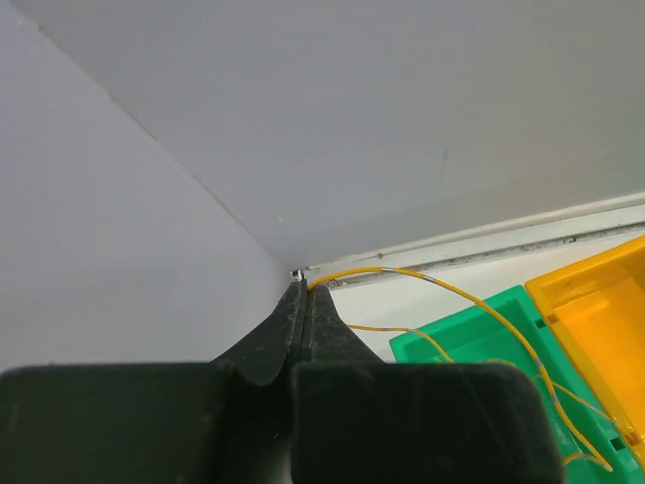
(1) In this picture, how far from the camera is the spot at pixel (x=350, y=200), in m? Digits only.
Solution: 0.385
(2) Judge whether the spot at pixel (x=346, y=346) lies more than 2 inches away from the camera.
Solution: Yes
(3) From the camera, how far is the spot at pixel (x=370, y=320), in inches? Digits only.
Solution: 17.0
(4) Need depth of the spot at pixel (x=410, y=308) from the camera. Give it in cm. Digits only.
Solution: 42.1
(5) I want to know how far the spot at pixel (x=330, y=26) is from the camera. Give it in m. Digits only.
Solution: 0.226
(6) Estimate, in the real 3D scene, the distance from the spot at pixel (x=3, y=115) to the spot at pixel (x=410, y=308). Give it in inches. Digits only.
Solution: 14.3
